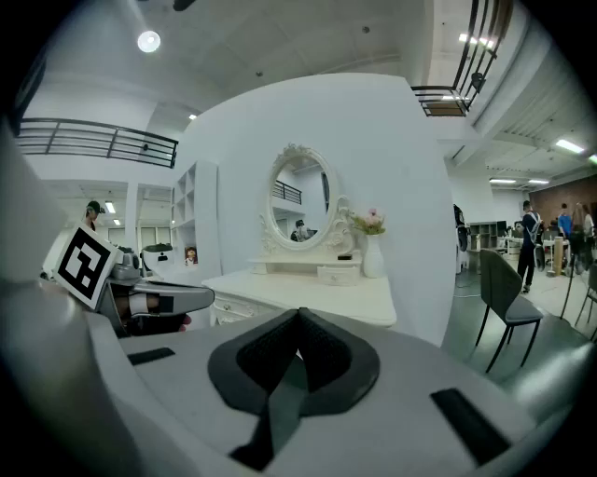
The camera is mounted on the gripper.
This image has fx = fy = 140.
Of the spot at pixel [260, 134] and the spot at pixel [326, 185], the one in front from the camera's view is the spot at pixel [326, 185].
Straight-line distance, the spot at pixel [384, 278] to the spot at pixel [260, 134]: 141.7 centimetres.
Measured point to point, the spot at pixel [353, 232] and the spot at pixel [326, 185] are 31.8 centimetres apart.
